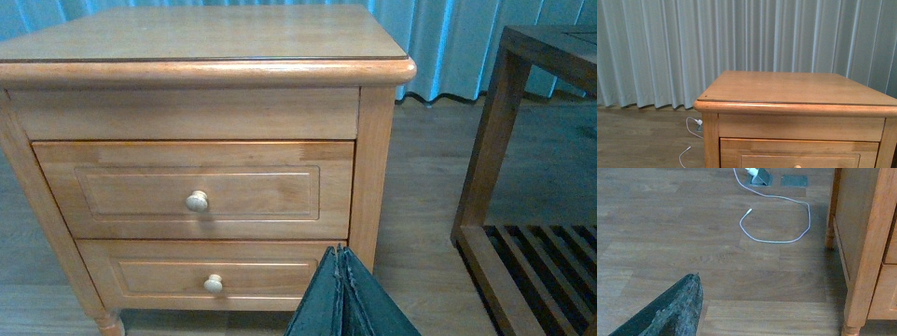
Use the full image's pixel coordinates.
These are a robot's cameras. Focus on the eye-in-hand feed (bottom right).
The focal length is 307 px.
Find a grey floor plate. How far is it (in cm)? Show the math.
Pixel: (795, 181)
Edges: (781, 180), (807, 181)
Size in pixels = √((807 - 781)² + (181 - 180)²) = 26 px
True size ≈ 11.9 cm
Depth = focal length × true size / size in pixels = 307 × 11.9 / 26 = 140.5 cm
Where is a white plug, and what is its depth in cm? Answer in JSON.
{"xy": [752, 171], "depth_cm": 140.5}
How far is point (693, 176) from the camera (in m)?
1.415
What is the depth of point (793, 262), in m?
0.931
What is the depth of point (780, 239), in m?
1.029
